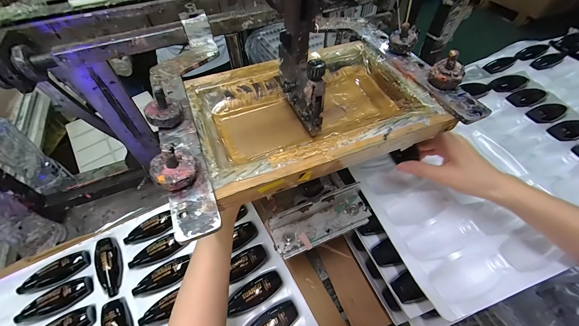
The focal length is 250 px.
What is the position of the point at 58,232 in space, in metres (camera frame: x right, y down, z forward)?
(-0.456, 0.137, 0.499)

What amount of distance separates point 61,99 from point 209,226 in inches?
17.41

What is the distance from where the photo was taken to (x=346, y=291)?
433mm

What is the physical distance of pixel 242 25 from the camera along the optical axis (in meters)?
0.33

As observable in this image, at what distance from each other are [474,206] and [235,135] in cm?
36.4

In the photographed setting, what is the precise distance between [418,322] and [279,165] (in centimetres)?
32.5

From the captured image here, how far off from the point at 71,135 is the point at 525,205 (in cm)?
117.4

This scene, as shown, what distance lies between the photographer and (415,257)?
1.060 feet

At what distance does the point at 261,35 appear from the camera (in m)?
1.53

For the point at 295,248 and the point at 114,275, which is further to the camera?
the point at 114,275

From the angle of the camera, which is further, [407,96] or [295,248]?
[295,248]

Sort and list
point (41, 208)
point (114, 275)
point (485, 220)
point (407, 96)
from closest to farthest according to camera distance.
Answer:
point (407, 96) → point (485, 220) → point (114, 275) → point (41, 208)

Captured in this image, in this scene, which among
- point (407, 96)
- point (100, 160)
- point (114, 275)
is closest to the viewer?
point (407, 96)

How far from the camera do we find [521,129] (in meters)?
0.51

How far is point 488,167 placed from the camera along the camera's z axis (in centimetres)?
30.7

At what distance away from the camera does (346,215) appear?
35.8cm

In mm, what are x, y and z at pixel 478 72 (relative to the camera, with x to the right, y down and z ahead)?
(590, -282, 786)

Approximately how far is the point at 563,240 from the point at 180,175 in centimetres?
42.2

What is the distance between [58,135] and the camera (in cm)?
103.0

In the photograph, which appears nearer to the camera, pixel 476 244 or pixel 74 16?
pixel 74 16

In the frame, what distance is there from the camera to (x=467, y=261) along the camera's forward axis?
1.094 feet

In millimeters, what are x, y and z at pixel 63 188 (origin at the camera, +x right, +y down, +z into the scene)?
(-475, 54, 532)

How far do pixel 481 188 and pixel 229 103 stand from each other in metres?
0.31
